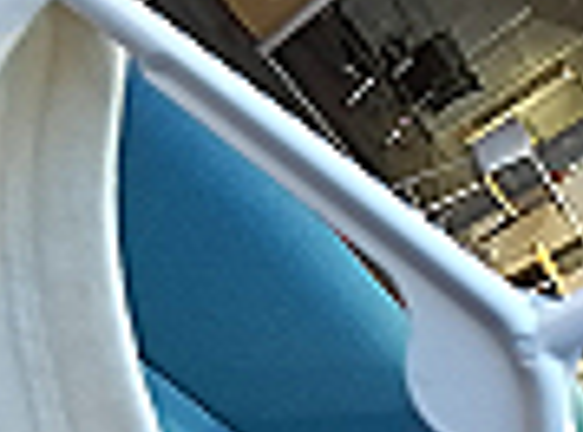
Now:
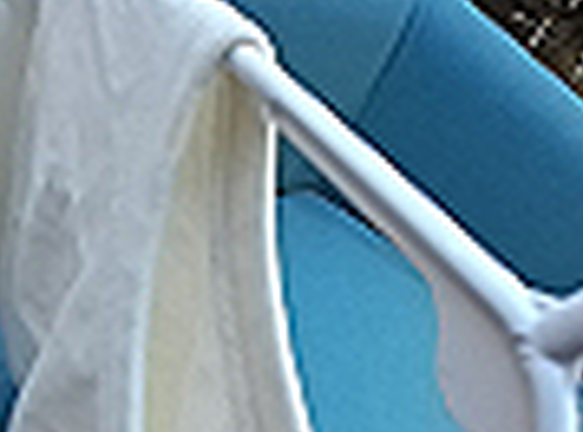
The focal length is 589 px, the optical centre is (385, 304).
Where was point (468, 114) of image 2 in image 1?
[175, 188]
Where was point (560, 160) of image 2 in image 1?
[269, 254]
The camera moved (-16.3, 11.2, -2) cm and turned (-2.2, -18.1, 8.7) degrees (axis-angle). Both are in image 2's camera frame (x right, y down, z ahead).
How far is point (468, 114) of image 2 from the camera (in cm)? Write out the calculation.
Match in image 1: (175, 188)
Lens distortion: small
With the camera's turn undone = (175, 188) rotated by (2.2, 18.1, -8.7) degrees = (352, 190)
Shift in x = 352 − 468 = -116 px
Pixels from centre = 352 − 385 = -33 px
Depth = (focal length × move right − pixels from centre × move ahead) / shift = (589 × (-16.3) − (-33) × (-2)) / (-116) = (-9600.7 − 66) / (-116) = -9666.7 / (-116) = 83.3 cm
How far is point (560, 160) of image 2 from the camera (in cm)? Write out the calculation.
Match in image 1: (269, 254)
Lens distortion: small
With the camera's turn undone = (269, 254) rotated by (2.2, 18.1, -8.7) degrees = (448, 236)
Shift in x = 448 − 560 = -112 px
Pixels from centre = 448 − 385 = 63 px
Depth = (focal length × move right − pixels from centre × move ahead) / shift = (589 × (-16.3) − 63 × (-2)) / (-112) = (-9600.7 − (-126)) / (-112) = -9474.7 / (-112) = 84.6 cm
